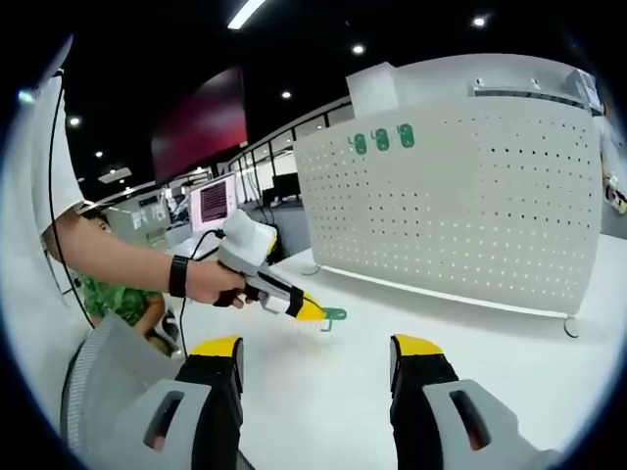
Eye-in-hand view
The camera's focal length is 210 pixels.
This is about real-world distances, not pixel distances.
The straight-line distance between point (430, 240) and point (266, 231) is 28.9 cm.
The straight-line distance between point (402, 79) and point (373, 184) is 287.2 cm.
The straight-line distance between point (248, 179) and point (265, 191) is 326.5 cm.
The camera depth at point (440, 269) is 34.7 cm.
Point (266, 231) appears at a camera distance of 27.0 cm.
The picture puts point (265, 191) at a depth of 295.0 cm.
Between point (248, 179) and point (373, 184), the nearer to the camera turns out to be point (373, 184).
Point (430, 240) sits 34.7 cm from the camera.
